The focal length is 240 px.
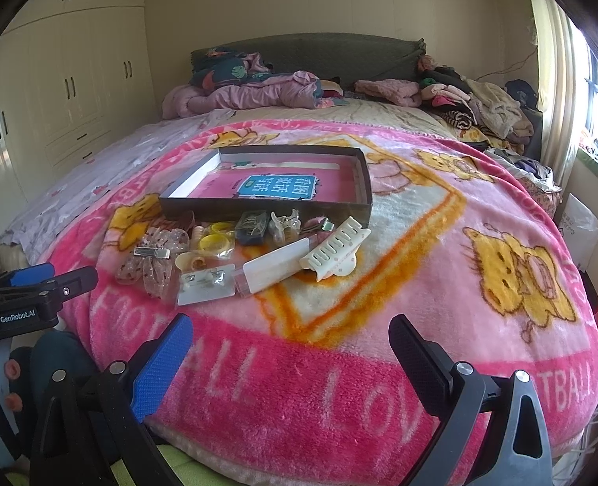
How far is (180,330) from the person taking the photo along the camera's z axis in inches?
3.72

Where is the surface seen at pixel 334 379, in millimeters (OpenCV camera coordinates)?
(29, 106, 166)

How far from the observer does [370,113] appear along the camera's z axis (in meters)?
1.06

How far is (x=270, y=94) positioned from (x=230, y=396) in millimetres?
1481

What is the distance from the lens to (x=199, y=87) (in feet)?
4.27

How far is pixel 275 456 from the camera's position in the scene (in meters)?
0.12

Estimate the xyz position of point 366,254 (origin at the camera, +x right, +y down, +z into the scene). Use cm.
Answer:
(7.6, 1.3, 26.6)

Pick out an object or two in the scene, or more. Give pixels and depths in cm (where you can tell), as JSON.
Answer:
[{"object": "bag", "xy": [214, 241], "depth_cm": 26.5}, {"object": "earring card", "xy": [204, 285], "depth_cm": 22.7}, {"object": "small clear case", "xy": [252, 226]}, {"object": "dark shallow box", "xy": [269, 210], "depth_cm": 29.6}, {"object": "sheer bow clip", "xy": [155, 259], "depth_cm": 23.2}, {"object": "pink blanket", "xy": [372, 385], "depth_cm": 15.9}]

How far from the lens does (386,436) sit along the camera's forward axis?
5.05 inches

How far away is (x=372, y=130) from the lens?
2.321ft

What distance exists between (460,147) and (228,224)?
72.7cm

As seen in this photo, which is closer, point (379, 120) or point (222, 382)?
point (222, 382)

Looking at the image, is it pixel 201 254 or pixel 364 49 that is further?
pixel 364 49

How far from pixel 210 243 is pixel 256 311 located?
9.9cm

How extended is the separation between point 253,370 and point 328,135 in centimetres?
64.0

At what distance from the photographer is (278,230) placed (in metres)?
0.27

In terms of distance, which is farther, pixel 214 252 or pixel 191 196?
pixel 191 196

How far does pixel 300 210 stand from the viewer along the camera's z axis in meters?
0.29
